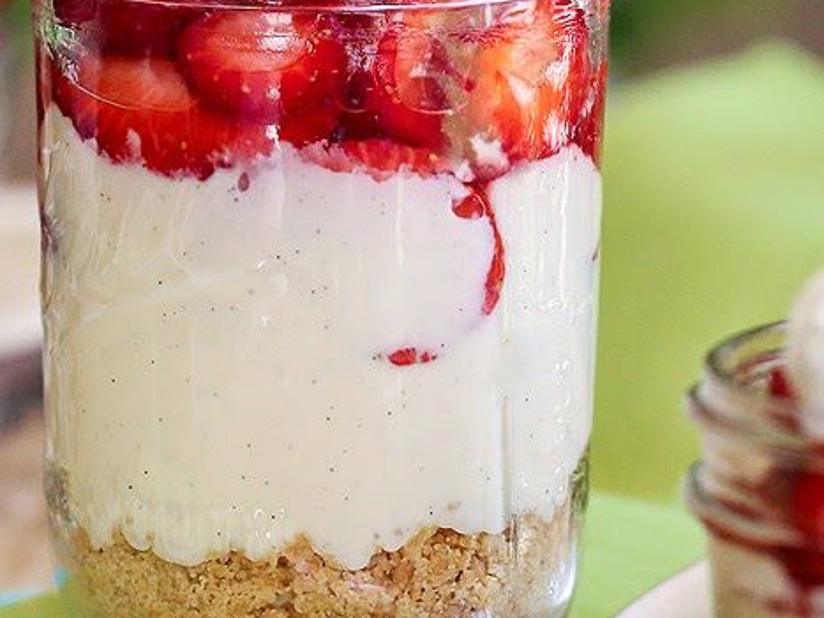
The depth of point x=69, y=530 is 46.2 centimetres.
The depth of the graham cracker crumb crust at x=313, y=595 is 43.8 centimetres.
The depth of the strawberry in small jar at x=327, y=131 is 42.6 centimetres.
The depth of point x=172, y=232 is 43.4 centimetres.
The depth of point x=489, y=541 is 44.6 centimetres.
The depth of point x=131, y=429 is 44.6 centimetres.
